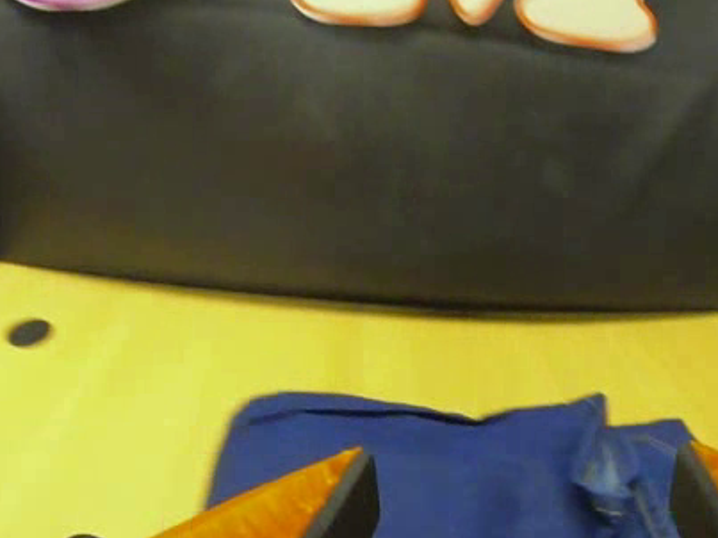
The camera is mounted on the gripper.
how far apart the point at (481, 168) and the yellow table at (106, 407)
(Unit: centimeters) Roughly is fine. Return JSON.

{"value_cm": 44}

